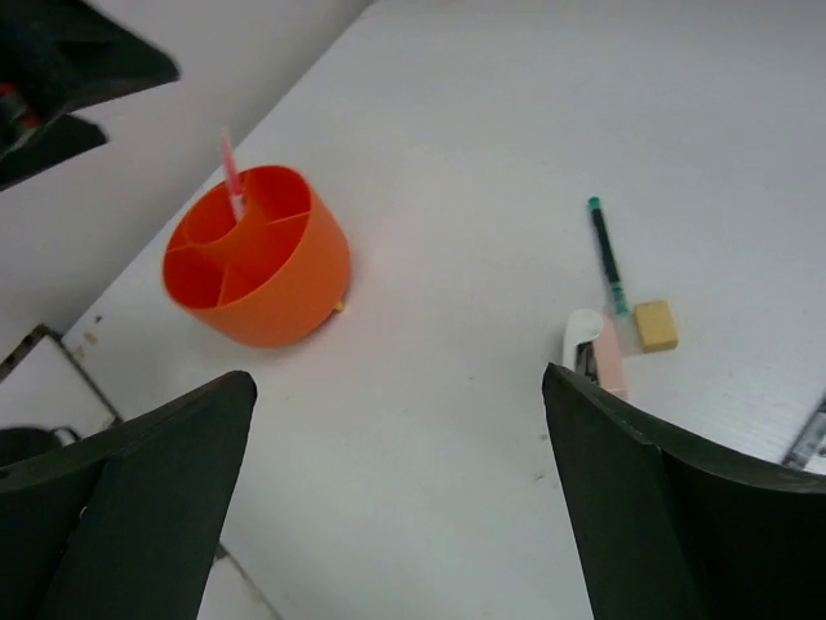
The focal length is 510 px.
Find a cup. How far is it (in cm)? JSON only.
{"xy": [278, 278], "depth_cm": 38.1}
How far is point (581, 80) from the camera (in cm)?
50.0
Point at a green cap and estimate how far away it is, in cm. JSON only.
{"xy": [595, 203], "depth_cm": 41.7}
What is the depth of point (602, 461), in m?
0.102
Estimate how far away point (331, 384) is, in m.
0.429
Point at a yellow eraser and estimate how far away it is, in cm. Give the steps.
Pixel: (656, 324)
Edges: (649, 301), (662, 350)
Span in pixels = √((662 - 649)² + (350 - 301)²) = 51 px
True span ≈ 3.5 cm
Distance = focal length · true span / span in pixels = 510 · 3.5 / 51 = 35.0 cm
